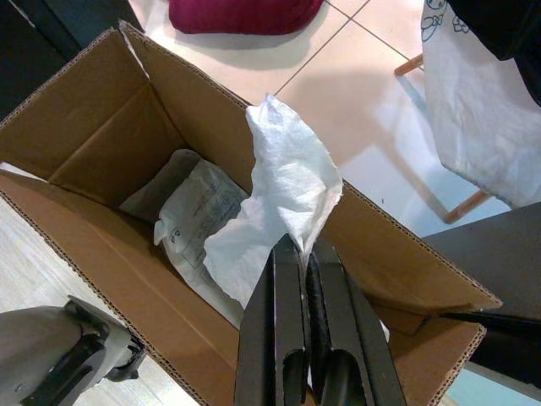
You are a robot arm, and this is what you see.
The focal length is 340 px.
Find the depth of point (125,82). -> approximately 38.4 cm
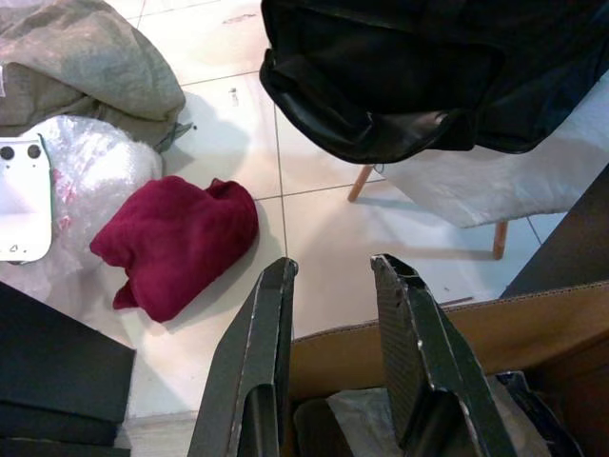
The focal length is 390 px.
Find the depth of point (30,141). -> approximately 80.1 cm
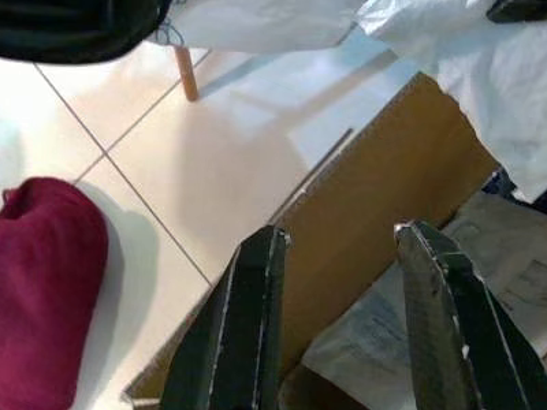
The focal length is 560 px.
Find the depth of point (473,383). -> approximately 6.9 cm
